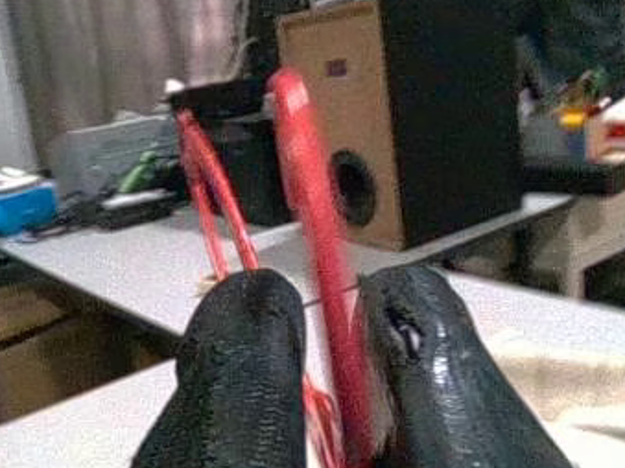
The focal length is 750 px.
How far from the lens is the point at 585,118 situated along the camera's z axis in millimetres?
1148

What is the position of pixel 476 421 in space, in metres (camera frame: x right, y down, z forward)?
(0.014, 0.017, 0.067)

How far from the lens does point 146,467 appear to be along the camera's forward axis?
0.212ft

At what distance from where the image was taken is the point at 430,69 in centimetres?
93.2

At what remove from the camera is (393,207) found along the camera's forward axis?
37.32 inches

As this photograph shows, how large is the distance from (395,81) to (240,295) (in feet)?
2.777

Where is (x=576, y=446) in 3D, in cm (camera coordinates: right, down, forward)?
(15.9, 13.0, 45.9)

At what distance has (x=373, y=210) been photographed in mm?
979

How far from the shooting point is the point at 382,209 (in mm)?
965

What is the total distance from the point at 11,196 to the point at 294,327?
1354 millimetres

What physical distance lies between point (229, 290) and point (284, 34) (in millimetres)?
980

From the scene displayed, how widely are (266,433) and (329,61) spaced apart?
939mm

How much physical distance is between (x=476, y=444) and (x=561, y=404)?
19.22 inches

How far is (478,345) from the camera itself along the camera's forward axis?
0.260ft

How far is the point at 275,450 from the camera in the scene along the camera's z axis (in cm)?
6.5

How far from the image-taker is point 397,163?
3.038 feet

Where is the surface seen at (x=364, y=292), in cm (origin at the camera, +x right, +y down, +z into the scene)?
(0.6, 0.8, 9.5)
